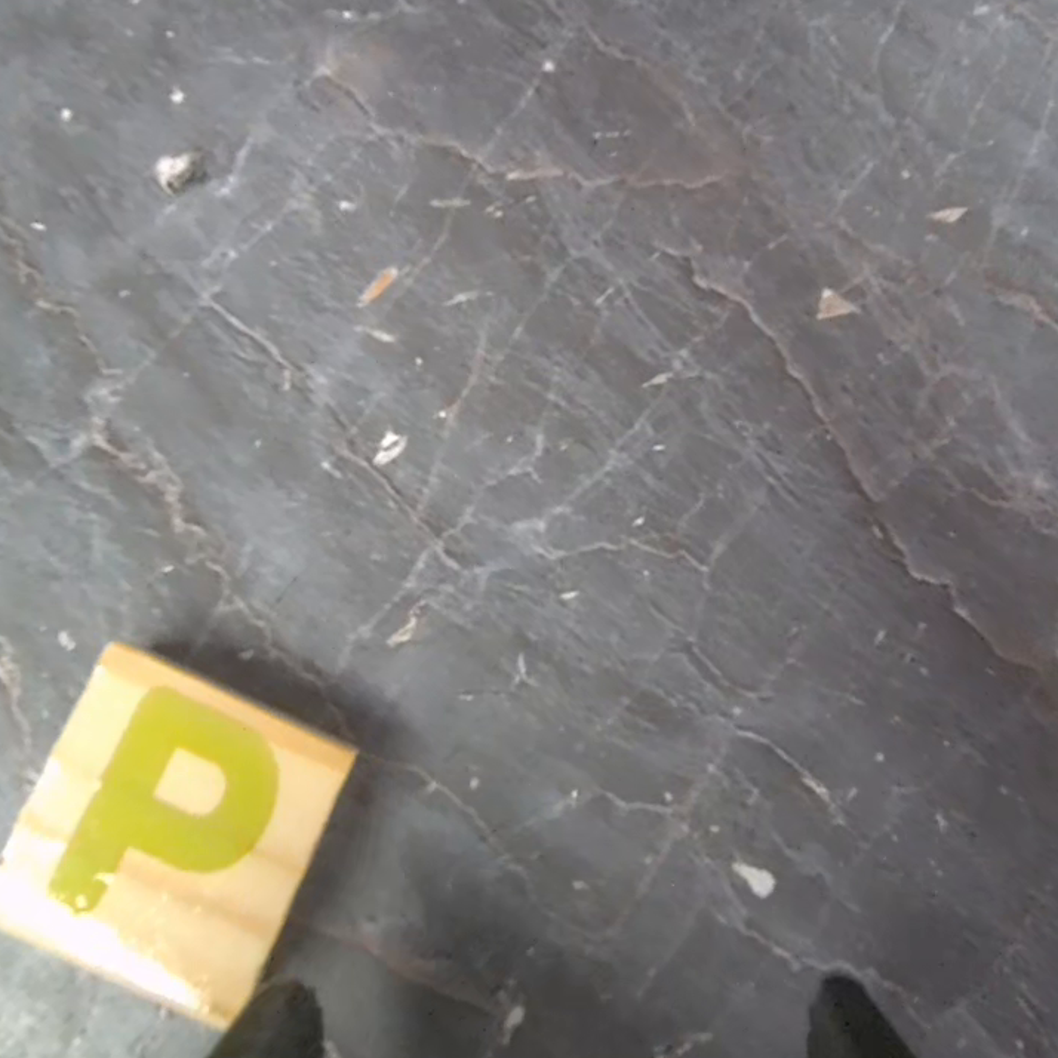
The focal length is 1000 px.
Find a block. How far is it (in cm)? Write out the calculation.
Pixel: (178, 809)
Edge pixels: (41, 776), (293, 894)
Size in the image = √((293 − 41)² + (894 − 776)²) = 278 px
Actual size ≈ 2.9 cm
Depth = focal length × actual size ÷ size in the image = 1000 × 2.9 ÷ 278 = 10.4 cm
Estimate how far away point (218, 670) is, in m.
0.125
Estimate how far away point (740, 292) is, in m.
0.146
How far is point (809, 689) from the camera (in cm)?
13.6
